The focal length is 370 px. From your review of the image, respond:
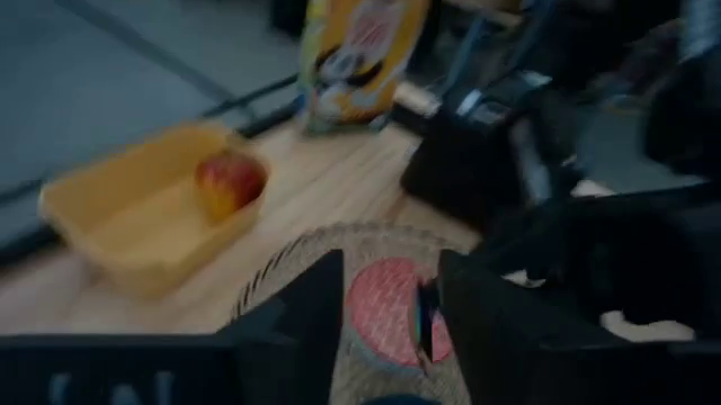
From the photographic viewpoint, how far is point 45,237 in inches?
14.74

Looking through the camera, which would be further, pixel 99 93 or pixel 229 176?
pixel 99 93

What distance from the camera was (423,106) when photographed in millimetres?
819

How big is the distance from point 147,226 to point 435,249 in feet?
1.22

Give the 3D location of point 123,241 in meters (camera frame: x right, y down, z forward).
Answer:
(-0.266, 0.039, 0.401)

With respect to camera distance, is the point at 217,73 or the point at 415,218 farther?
the point at 217,73

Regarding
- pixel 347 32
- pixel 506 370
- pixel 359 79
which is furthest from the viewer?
pixel 359 79

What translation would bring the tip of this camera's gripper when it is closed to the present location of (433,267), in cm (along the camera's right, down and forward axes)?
(8.6, 6.5, 39.0)

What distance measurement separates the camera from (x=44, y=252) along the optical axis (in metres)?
0.37

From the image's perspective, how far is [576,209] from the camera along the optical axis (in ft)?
0.62

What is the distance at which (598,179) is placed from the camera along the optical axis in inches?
102.62

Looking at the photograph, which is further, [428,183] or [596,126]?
[596,126]

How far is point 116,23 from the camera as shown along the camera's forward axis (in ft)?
7.96

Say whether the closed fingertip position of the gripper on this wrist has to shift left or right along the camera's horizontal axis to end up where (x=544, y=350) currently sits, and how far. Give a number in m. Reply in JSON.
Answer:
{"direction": "right", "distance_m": 0.018}

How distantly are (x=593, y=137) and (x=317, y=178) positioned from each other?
10.813ft

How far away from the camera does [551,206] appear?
0.19m

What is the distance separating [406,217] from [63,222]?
40.9 cm

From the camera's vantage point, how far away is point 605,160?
2.86 meters

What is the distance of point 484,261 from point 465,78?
3.09 meters

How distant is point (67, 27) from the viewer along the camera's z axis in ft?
7.30

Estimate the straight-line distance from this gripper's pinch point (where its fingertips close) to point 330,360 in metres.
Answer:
0.03

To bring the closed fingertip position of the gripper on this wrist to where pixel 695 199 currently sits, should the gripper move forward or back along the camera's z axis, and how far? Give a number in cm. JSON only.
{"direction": "forward", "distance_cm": 8.2}

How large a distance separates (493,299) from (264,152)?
0.55m

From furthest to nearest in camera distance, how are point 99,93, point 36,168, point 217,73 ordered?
point 217,73 → point 99,93 → point 36,168

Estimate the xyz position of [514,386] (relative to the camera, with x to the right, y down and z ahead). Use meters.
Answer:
(0.027, 0.032, 0.065)

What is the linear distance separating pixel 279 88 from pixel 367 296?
226.4 centimetres

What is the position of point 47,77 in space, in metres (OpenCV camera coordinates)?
(-1.627, -0.667, 1.863)
